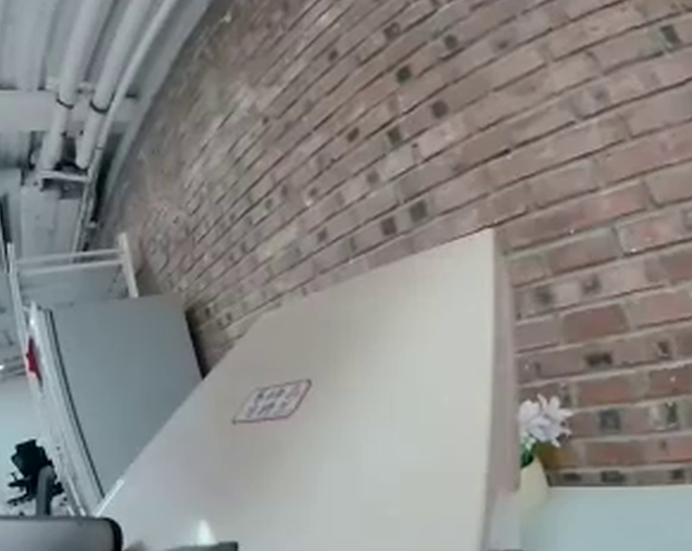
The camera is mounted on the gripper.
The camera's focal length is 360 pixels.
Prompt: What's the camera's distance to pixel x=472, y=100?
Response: Roughly 0.657 m

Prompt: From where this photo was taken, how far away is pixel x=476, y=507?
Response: Roughly 0.068 m

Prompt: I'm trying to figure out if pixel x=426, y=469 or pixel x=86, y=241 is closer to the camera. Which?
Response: Pixel x=426, y=469

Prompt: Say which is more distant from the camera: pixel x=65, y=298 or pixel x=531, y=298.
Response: Pixel x=65, y=298

